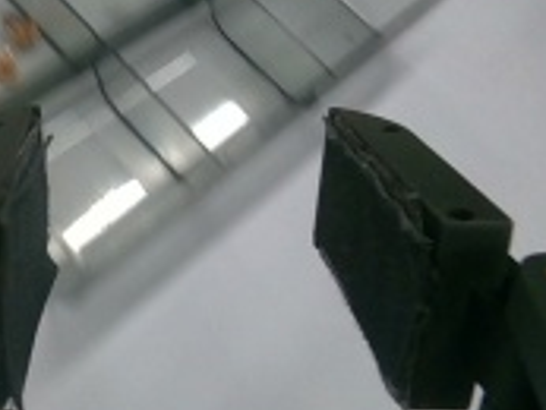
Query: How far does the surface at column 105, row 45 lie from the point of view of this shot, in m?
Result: 0.223
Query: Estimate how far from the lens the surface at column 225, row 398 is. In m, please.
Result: 0.208
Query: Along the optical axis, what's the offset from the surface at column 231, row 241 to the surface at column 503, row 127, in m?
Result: 0.072
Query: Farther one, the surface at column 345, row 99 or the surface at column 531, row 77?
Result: surface at column 531, row 77
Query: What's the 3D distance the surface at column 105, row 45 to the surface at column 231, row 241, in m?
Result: 0.078
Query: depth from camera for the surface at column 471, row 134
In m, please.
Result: 0.295
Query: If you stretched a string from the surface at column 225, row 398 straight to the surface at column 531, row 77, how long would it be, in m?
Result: 0.206
